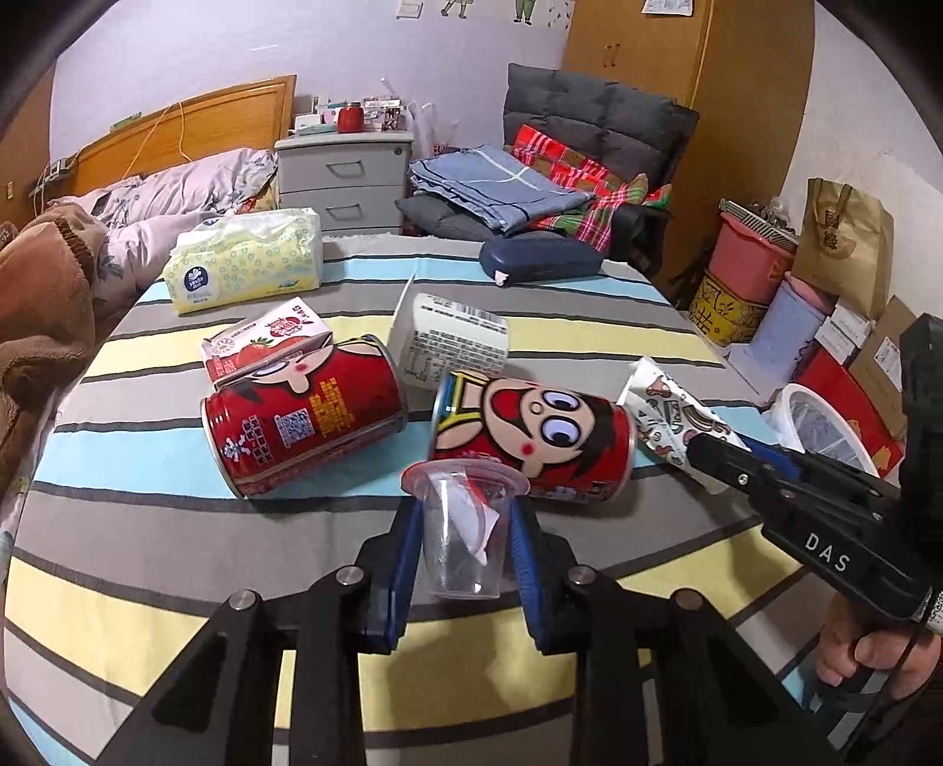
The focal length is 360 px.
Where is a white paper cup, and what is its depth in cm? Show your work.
Pixel: (454, 344)
Edges: (391, 329), (503, 366)
Size in the image = √((503 − 391)² + (366 − 329)²) = 118 px
Actual size ≈ 5.7 cm
Distance = focal length × actual size ÷ size in the image = 360 × 5.7 ÷ 118 = 17.4 cm
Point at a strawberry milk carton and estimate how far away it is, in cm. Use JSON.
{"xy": [265, 341], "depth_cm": 16.7}
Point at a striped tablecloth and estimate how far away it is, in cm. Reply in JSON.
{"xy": [177, 565], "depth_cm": 10.9}
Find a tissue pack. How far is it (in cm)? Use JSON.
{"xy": [244, 268], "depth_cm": 22.0}
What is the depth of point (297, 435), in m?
0.126
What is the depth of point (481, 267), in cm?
31.9
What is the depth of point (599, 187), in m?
0.639
